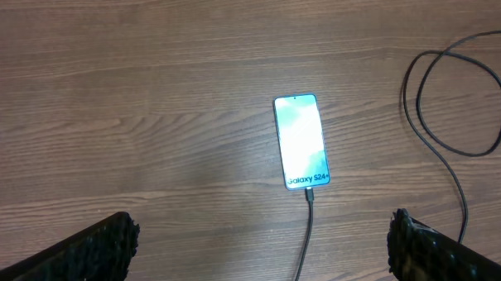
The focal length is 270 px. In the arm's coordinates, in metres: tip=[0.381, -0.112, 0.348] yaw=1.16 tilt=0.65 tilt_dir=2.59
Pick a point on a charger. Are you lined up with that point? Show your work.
Charger: pixel (310, 196)
Going straight down, the gripper lands at: (241, 192)
Error right in the image ≈ 0.113 m
Error up in the image ≈ -0.005 m
Image right, in the arm's axes = (cos(yaw), sin(yaw)) = (cos(1.16), sin(1.16)) = (0.399, 0.917)
Image up, in the arm's axes = (-sin(yaw), cos(yaw)) = (-0.917, 0.399)
Move = error right × image right + error up × image up = 0.113 × (0.399, 0.917) + (-0.005) × (-0.917, 0.399) = (0.050, 0.102) m
Goal = tip + move = (0.381, -0.112) + (0.050, 0.102) = (0.431, -0.010) m
Distance to move = √(0.050² + 0.102²) = 0.114 m
Lined up (within 0.02 m)? 0.114 ≥ 0.02, so no
